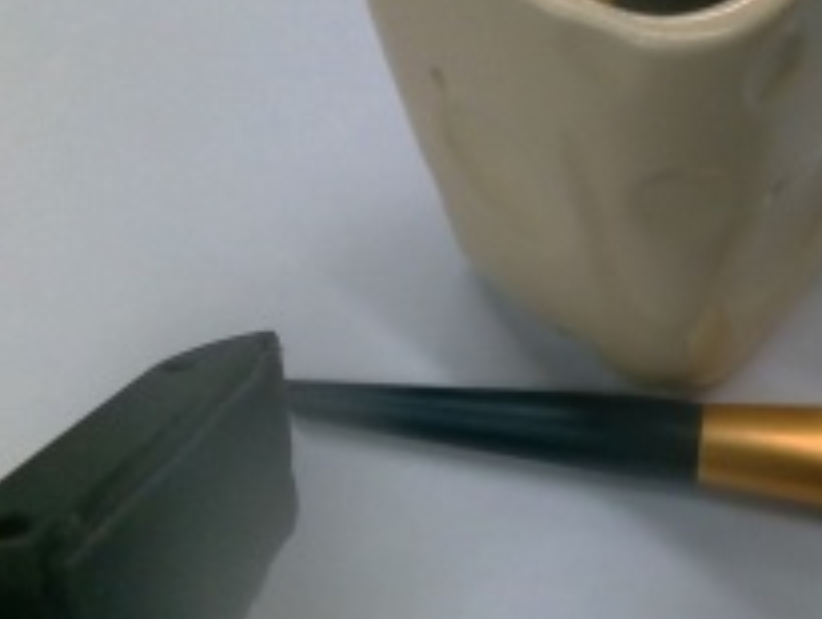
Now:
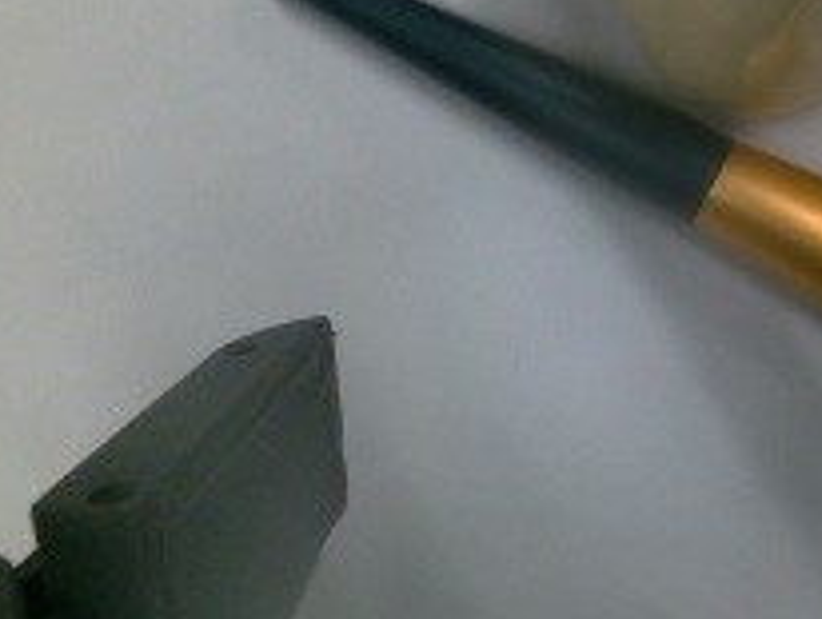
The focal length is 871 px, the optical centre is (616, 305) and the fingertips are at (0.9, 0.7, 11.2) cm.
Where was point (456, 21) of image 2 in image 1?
[451, 392]
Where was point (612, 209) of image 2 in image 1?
[621, 495]
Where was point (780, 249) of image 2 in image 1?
[768, 471]
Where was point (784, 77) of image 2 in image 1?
[721, 341]
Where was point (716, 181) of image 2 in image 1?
[701, 439]
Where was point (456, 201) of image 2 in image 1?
[492, 537]
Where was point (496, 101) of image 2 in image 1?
[502, 442]
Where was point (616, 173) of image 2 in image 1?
[619, 464]
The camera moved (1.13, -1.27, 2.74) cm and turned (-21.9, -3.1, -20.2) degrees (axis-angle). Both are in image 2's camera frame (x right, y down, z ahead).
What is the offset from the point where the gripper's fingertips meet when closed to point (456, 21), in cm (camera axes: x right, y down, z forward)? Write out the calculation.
Match in image 1: (451, 392)
Lens distortion: small
With the camera's turn undone = (451, 392) rotated by (21.9, 3.1, 20.2) degrees = (532, 2)
Shift in x = 532 - 456 = 76 px
Pixels from centre = 532 - 616 = -84 px
Depth = (focal length * move right - pixels from centre * move ahead) / shift = (871 * 1.13 - (-84) * 2.74) / 76 = (984.23 - (-230.16)) / 76 = 1214.39 / 76 = 16.0 cm
Right of the camera = (x - centre x) * depth / focal length = (456 - 616) * 16.0 / 871 = -2.9 cm
Down from the camera = (y - centre y) * depth / focal length = (21 - 305) * 16.0 / 871 = -5.2 cm
Offset = (right, down, depth) - fingertips = (-2.9, -5.2, 16.0) - (0.9, 0.7, 11.2) = (-3.8, -5.9, 4.8) cm
Between the fingers? no
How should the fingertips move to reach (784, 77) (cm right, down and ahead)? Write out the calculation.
Match in image 1: (721, 341)
Lens distortion: small
With the camera's turn undone = (721, 341) rotated by (21.9, 3.1, 20.2) degrees = (816, 49)
Shift in x = 816 - 784 = 32 px
Pixels from centre = 816 - 616 = 200 px
Depth = (focal length * move right - pixels from centre * move ahead) / shift = (871 * 1.13 - 200 * 2.74) / 32 = (984.23 - 548) / 32 = 436.23 / 32 = 13.6 cm
Right of the camera = (x - centre x) * depth / focal length = (784 - 616) * 13.6 / 871 = 2.6 cm
Down from the camera = (y - centre y) * depth / focal length = (77 - 305) * 13.6 / 871 = -3.6 cm
Offset = (right, down, depth) - fingertips = (2.6, -3.6, 13.6) - (0.9, 0.7, 11.2) = (1.7, -4.3, 2.4) cm
Between the fingers? no
